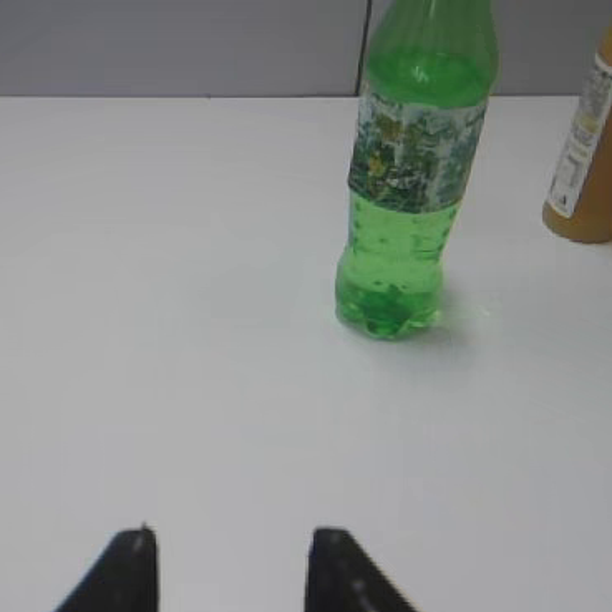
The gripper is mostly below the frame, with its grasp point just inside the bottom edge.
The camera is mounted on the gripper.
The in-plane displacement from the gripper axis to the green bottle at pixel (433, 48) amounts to 0.096 m right and 0.081 m up.
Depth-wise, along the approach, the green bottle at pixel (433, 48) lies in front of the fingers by 0.303 m.
